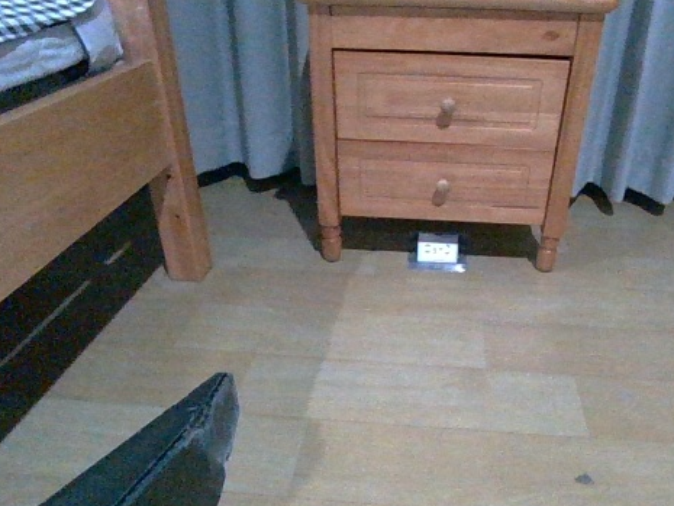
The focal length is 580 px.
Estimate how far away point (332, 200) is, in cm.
104.1
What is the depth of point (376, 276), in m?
1.111
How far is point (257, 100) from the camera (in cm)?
120.6
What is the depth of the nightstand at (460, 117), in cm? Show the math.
True size ≈ 44.3 cm
Endpoints: (313, 110), (583, 123)
Size in pixels = √((583 - 313)² + (123 - 110)²) = 270 px
Distance from the camera = focal length × true size / size in pixels = 580 × 44.3 / 270 = 95.2 cm
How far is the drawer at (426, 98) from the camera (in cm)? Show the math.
True size ≈ 36.7 cm
Endpoints: (336, 94), (562, 105)
Size in pixels = √((562 - 336)² + (105 - 94)²) = 226 px
Distance from the camera = focal length × true size / size in pixels = 580 × 36.7 / 226 = 94.2 cm
